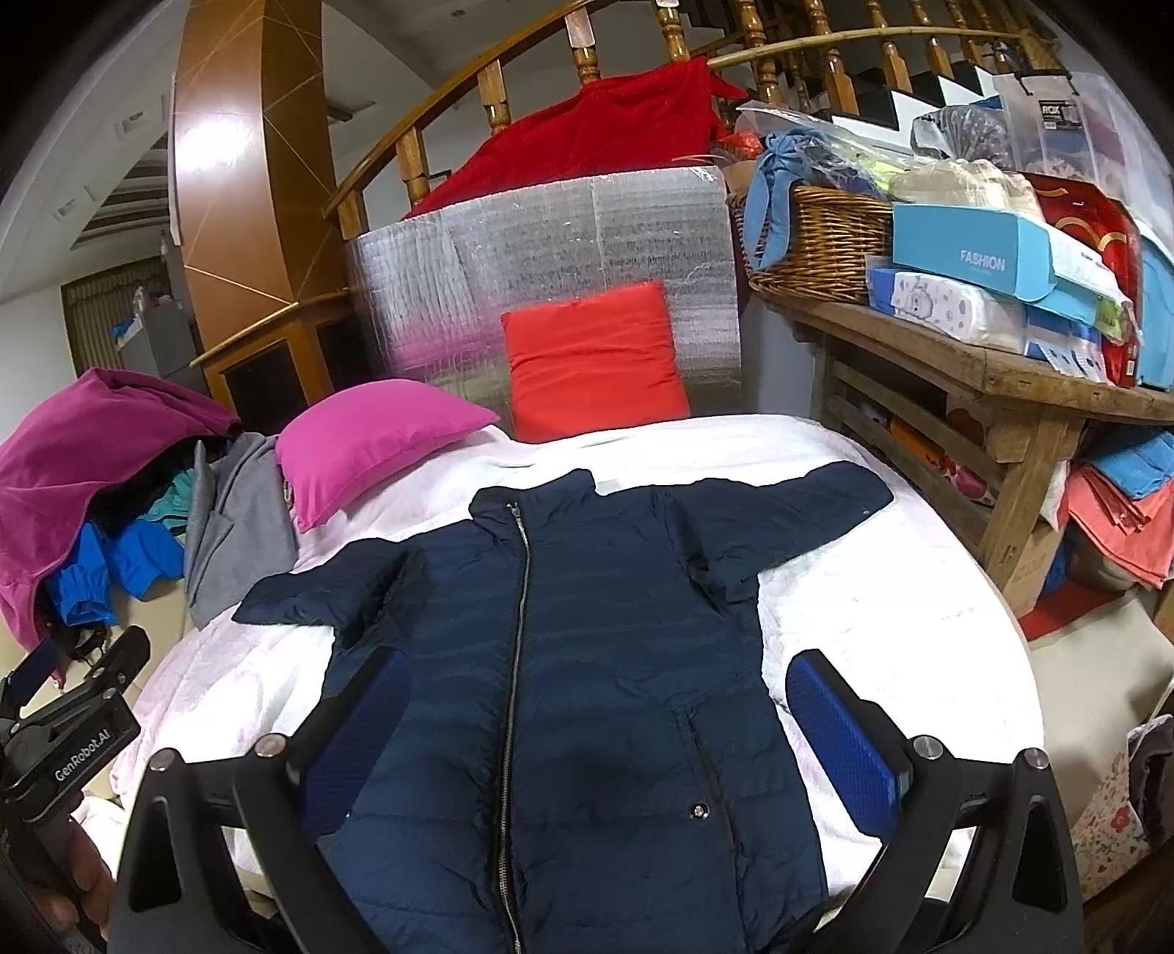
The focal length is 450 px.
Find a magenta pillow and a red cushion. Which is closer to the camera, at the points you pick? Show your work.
Magenta pillow: pixel (368, 432), depth ≈ 69.8 cm
Red cushion: pixel (588, 362), depth ≈ 99.2 cm
Compare the depths: 69.8 < 99.2
Answer: magenta pillow
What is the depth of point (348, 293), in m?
1.02
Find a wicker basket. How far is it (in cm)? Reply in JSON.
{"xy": [837, 227], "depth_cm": 57.5}
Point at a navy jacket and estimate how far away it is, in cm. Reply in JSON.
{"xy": [585, 780], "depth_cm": 31.2}
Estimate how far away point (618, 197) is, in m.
0.90
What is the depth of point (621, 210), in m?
0.92
